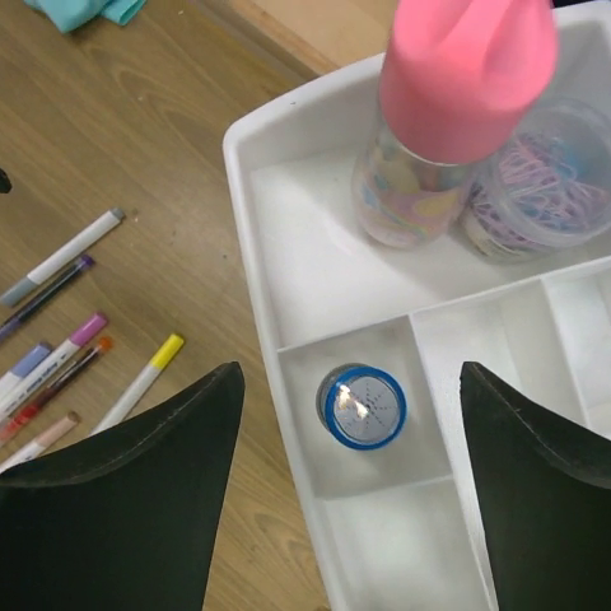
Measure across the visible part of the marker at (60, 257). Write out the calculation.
Actual size ≈ 12.5 cm
Opposite edges: (2, 304), (121, 210)
Apparent size = √((121 - 2)² + (304 - 210)²) = 152 px
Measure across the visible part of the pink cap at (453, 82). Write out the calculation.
Actual size ≈ 4.2 cm
Opposite edges: (379, 82), (547, 82)
Apparent size = 547 - 379 = 168 px
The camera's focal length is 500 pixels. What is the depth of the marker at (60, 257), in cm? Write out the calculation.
Depth = focal length · actual size / apparent size = 500 · 12.5 / 152 = 41.1 cm
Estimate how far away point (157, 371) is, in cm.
41.3
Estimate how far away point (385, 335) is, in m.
0.222
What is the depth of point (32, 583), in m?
0.061
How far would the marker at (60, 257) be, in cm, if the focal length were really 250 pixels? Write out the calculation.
Depth = focal length · actual size / apparent size = 250 · 12.5 / 152 = 20.6 cm
